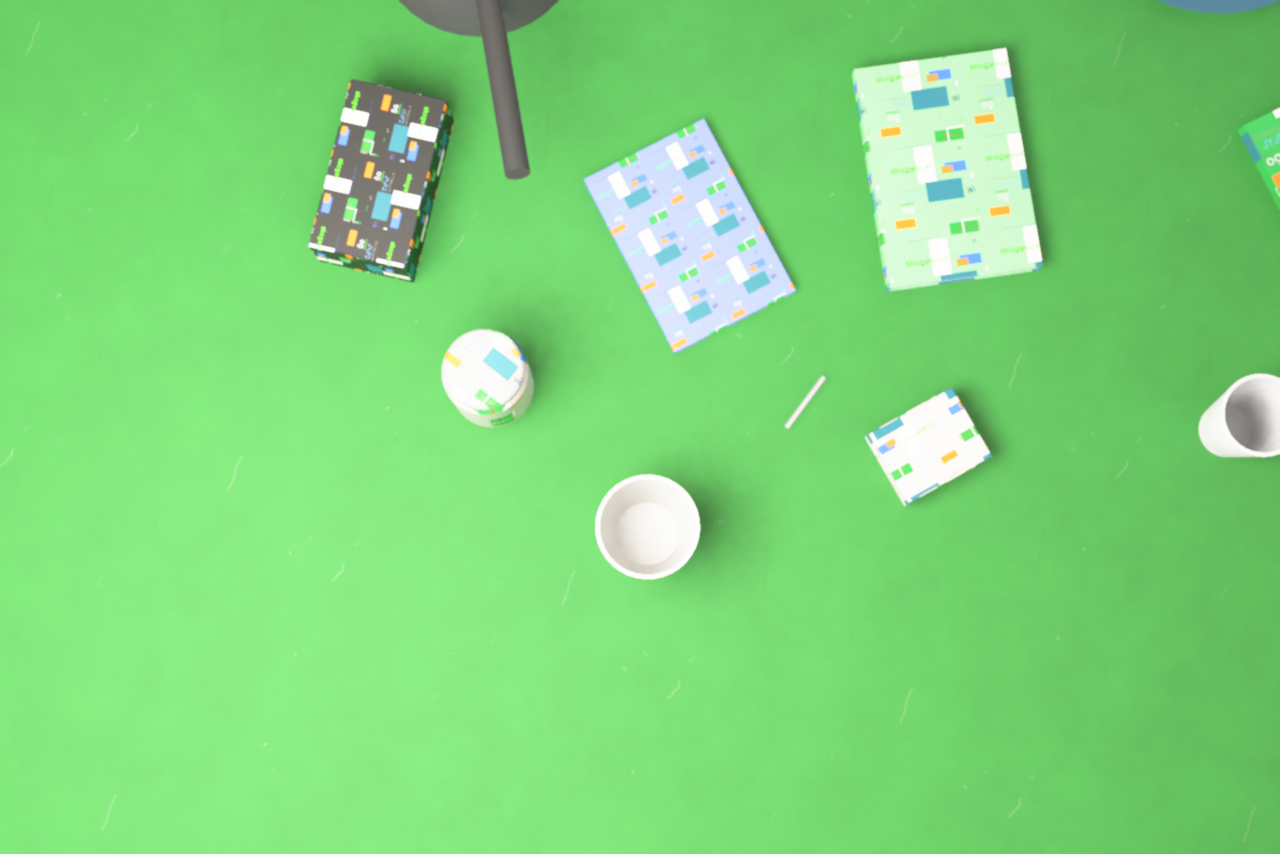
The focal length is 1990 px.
1. How much distance separates the camera from point [541, 674]?
1.77 m
2. How much distance separates the camera from the box seen at [928, 446]?
1.77 m
3. How much distance separates the camera from point [484, 677]?
1.77 m
4. How much distance separates the camera from the book seen at [946, 170]?
1.81 m
5. How much distance separates the camera from point [379, 152]?
1.76 m
6. How much distance separates the camera from point [599, 540]?
1.69 m
7. how about point [1222, 425], is it farther than 2.5 m from the camera
Reply YES or NO.
NO
8. the depth at point [507, 757]?
1.76 m
